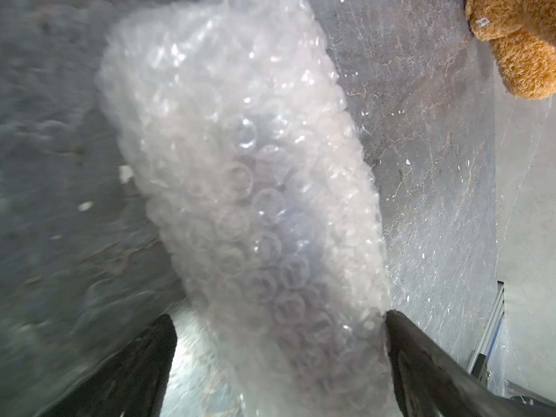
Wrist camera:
What's the camera depth reading for pixel column 153, row 302, in cm?
9.5
Pixel column 491, row 275: more than 20cm from the lens or not?
Yes
What's the as-the-crow-flies distance from pixel column 492, row 43 to pixel column 542, row 185, in cm?
31.6
Need to know the nearer one: pixel column 492, row 43 or pixel column 169, row 280.
pixel column 169, row 280
What depth would a depth sensor at the camera report for pixel column 150, row 324, in cm?
9.4
